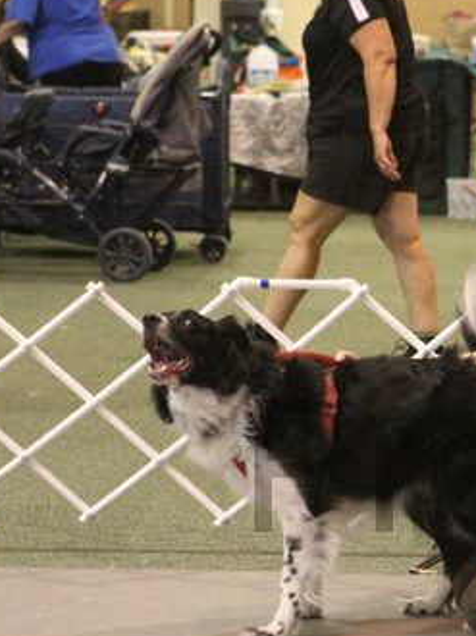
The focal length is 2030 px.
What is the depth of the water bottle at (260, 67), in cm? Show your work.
Opposite edges: (262, 44), (262, 90)
Real size ≈ 26.0 cm
Apparent size = 90 − 44 = 46 px
Distance from the camera = focal length × real size / apparent size = 2030 × 26.0 / 46 = 1147.4 cm
